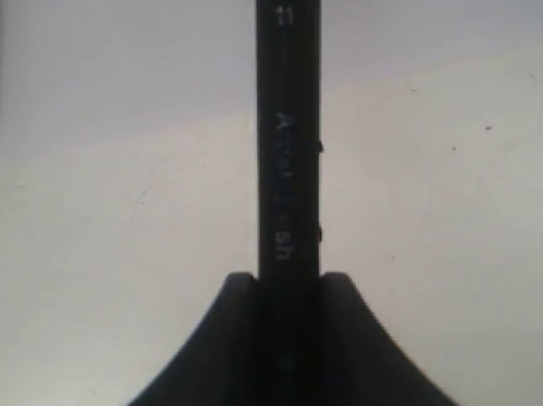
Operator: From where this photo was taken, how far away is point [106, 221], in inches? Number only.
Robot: 8.5
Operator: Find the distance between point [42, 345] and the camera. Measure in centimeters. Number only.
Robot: 24.6
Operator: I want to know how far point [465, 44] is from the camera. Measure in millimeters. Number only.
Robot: 188
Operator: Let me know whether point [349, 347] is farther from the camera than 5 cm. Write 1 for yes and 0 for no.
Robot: 1
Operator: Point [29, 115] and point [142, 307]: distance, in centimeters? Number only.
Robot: 8.4
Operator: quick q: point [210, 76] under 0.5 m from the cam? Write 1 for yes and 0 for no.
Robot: 1
